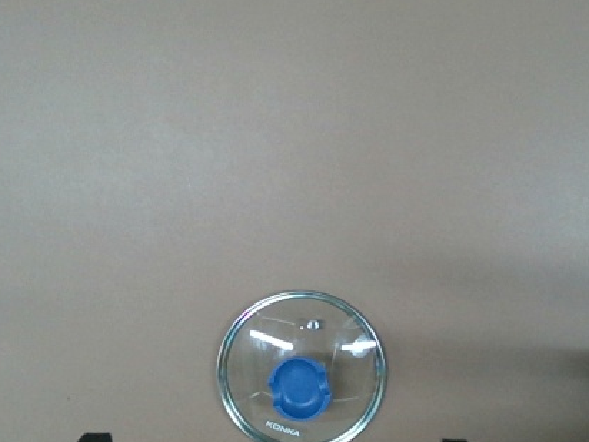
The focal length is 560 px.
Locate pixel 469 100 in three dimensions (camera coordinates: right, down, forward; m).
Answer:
(0.174, -0.118, 0.553)

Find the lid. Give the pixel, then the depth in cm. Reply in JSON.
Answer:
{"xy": [300, 372], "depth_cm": 51.5}

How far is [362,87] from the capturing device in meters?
0.56

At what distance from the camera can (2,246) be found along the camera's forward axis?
0.57 m

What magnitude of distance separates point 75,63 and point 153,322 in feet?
0.89

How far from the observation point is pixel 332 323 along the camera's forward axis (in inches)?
22.08

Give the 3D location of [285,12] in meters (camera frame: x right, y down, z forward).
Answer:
(-0.009, -0.204, 0.558)

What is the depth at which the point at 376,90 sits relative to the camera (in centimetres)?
55.6

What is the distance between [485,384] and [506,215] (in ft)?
0.57

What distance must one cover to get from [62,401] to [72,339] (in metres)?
0.07

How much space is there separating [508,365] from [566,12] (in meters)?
0.36

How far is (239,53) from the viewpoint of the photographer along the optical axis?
0.56 meters

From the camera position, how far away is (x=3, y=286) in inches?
22.59

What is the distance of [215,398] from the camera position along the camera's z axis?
0.57 m

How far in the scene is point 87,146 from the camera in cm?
56.8
